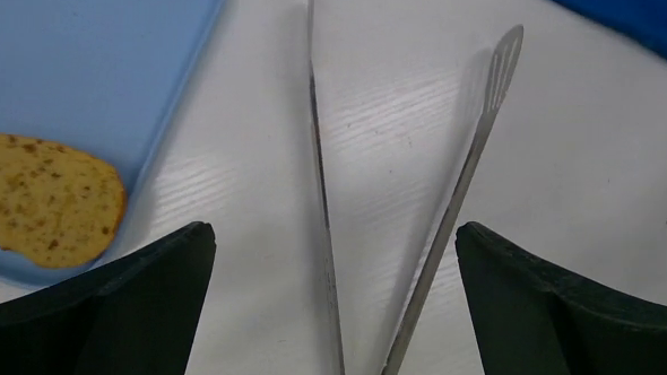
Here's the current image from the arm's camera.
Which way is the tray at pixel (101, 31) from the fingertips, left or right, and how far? About 14 cm left.
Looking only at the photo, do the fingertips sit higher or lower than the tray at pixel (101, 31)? In the photo, the fingertips appear lower than the tray at pixel (101, 31).
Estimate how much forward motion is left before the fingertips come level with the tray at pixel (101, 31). 15 cm forward.
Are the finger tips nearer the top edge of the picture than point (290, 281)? Yes.
